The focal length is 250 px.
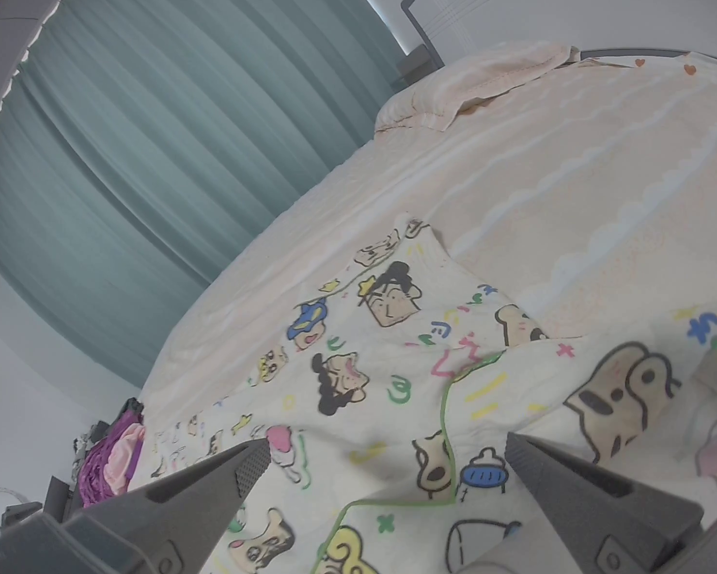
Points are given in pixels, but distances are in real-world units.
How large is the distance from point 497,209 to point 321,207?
465 mm

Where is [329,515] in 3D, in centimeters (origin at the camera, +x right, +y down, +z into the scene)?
(-1.6, 10.2, 8.5)

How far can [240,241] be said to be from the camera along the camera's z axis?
4.807ft

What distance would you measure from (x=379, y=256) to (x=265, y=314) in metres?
0.18

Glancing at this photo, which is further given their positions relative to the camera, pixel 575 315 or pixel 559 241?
pixel 559 241

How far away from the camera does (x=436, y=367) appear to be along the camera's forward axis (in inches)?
4.01

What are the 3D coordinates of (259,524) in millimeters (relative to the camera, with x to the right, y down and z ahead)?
(-62, 137, 104)

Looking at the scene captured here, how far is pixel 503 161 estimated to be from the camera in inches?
8.40

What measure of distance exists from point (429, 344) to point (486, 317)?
30 millimetres

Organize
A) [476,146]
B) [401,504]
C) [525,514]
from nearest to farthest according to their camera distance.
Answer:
[525,514] < [401,504] < [476,146]

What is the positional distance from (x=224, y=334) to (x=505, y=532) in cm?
44.7

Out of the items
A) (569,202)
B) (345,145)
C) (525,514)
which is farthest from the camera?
(345,145)

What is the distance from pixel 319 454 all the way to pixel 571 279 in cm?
15.8

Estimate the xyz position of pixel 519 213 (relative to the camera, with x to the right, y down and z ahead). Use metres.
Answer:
(0.111, -0.055, 0.154)

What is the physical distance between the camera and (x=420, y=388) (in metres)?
0.10

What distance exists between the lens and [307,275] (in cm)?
31.5

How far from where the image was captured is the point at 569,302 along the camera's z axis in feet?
0.30

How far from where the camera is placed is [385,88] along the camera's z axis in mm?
1193

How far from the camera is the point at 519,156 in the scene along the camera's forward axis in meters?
0.20

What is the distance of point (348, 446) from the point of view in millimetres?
108

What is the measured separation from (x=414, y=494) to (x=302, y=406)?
9.8 centimetres

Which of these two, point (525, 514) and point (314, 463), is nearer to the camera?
point (525, 514)

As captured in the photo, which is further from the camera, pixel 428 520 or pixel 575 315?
pixel 575 315
